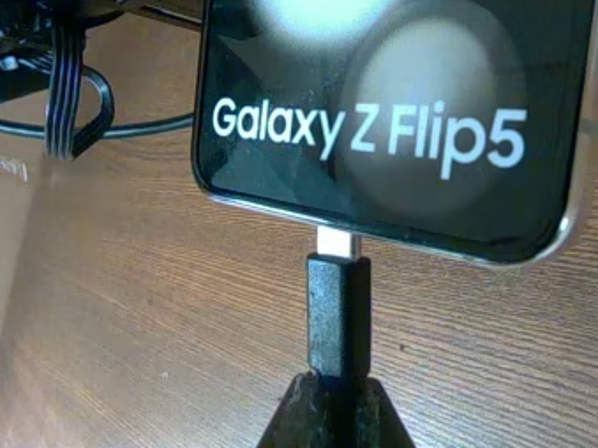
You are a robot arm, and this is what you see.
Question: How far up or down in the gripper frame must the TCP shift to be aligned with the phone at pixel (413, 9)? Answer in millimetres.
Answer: The gripper should go 61 millimetres up.

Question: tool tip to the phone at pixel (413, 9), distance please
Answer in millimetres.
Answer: About 63 millimetres from the phone at pixel (413, 9).

